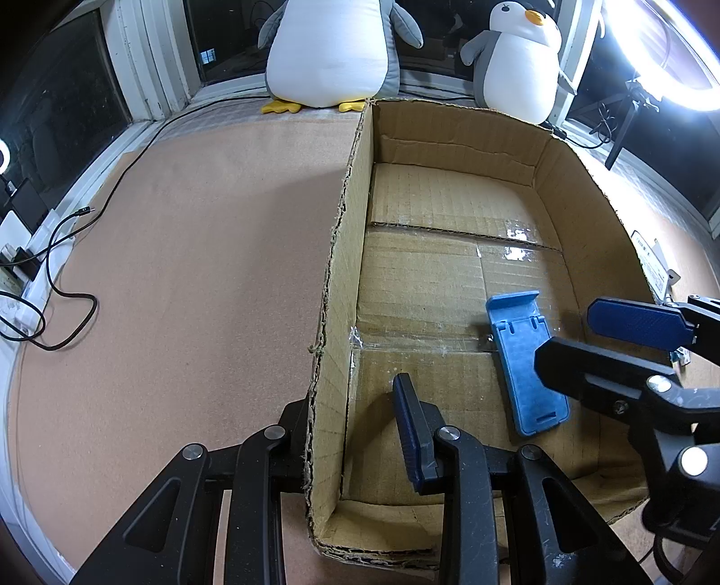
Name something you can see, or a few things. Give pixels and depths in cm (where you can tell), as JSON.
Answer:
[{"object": "open cardboard box", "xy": [342, 252]}, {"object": "blue phone stand", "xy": [524, 365], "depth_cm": 12.5}]

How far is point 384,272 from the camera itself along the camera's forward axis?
0.533 feet

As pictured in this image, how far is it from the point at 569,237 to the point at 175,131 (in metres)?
0.524

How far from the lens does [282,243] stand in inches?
7.01

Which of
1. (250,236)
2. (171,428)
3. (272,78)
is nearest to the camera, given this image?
(171,428)

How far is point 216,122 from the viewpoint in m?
0.292

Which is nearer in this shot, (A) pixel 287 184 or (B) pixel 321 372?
(B) pixel 321 372

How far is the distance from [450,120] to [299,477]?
242 mm

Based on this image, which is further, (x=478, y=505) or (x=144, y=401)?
(x=144, y=401)

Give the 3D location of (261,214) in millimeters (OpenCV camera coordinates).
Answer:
(-76, -70, 192)

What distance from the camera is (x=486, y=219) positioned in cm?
18.3

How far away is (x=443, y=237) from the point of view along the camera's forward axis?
0.175 metres

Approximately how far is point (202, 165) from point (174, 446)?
0.875 ft

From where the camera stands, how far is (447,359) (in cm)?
13.7

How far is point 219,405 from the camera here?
0.423 feet

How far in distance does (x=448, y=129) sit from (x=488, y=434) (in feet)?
0.714

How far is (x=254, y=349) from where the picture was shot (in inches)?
5.66

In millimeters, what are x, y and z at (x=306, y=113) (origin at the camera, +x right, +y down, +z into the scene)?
(-69, -243, 282)
